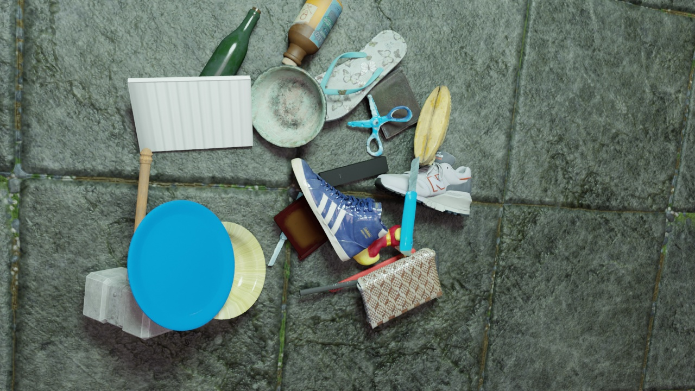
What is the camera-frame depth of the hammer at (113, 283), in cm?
88.4
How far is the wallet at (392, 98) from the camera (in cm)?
105.1
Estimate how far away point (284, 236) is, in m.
1.02
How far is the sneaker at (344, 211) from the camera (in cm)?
99.1
